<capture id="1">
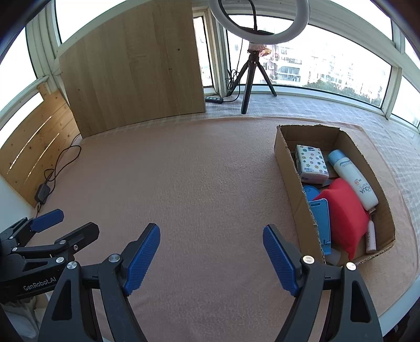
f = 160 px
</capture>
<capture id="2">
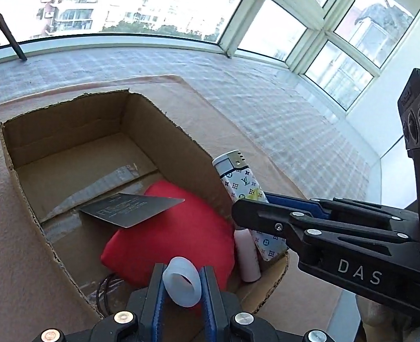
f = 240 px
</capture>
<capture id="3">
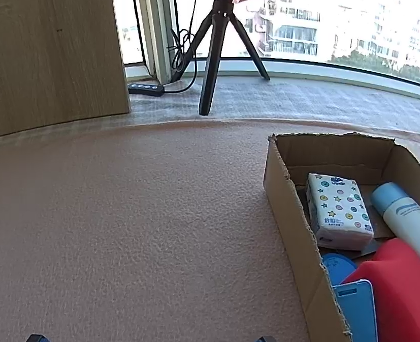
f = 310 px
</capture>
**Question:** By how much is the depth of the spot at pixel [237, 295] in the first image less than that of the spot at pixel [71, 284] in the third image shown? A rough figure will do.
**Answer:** 6 centimeters

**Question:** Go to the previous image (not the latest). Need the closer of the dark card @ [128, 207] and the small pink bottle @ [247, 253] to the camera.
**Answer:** the dark card

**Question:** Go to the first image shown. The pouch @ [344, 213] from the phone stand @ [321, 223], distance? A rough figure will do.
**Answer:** 4 centimeters

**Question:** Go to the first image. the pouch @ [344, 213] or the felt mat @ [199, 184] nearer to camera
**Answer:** the pouch

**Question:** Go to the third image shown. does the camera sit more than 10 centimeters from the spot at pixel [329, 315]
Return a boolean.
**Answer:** true

